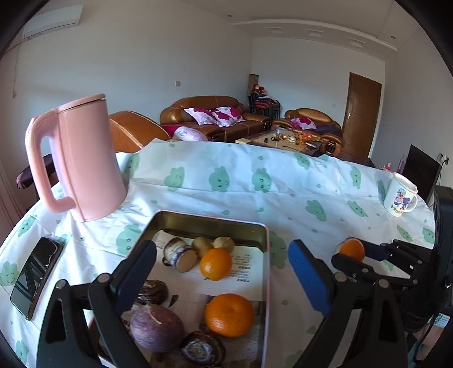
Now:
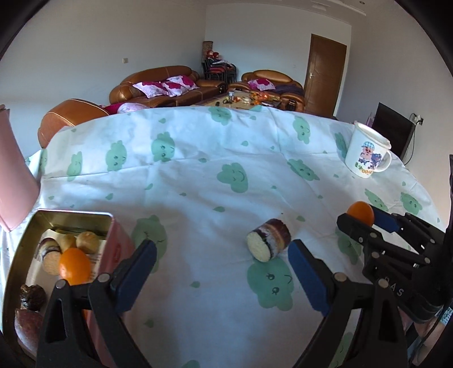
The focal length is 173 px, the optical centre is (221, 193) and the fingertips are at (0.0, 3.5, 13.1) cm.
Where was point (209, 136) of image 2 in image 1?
[295, 176]
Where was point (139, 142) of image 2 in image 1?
[240, 172]
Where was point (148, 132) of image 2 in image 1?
[249, 165]
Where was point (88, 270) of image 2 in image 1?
[229, 269]
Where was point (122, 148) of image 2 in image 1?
[224, 174]
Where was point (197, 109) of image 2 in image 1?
[285, 153]
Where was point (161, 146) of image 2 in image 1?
[260, 179]
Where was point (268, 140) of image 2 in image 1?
[333, 184]
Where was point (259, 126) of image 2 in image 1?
[329, 174]
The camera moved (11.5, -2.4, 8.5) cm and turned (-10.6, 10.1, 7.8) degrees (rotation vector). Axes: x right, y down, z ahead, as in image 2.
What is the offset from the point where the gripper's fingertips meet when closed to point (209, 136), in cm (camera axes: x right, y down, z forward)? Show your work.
Match in image 1: (295, 176)
Lens distortion: too large to triangulate
Depth by eye ≈ 30.0 cm
Right of the camera ≈ -2.2 cm
Down from the camera ≈ -10.4 cm
From the fingertips = (right, down, depth) - fingertips = (-2.2, -10.4, 30.0) - (0.0, 3.5, 13.1) = (-2.2, -13.9, 16.9) cm
Between the fingers? no
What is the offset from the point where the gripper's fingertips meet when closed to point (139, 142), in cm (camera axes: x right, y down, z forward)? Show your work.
Match in image 1: (240, 172)
Lens distortion: too large to triangulate
Depth by eye ≈ 27.9 cm
Right of the camera ≈ -14.9 cm
Down from the camera ≈ -9.2 cm
From the fingertips = (right, down, depth) - fingertips = (-14.9, -9.2, 27.9) - (0.0, 3.5, 13.1) = (-14.9, -12.7, 14.8) cm
Between the fingers? no
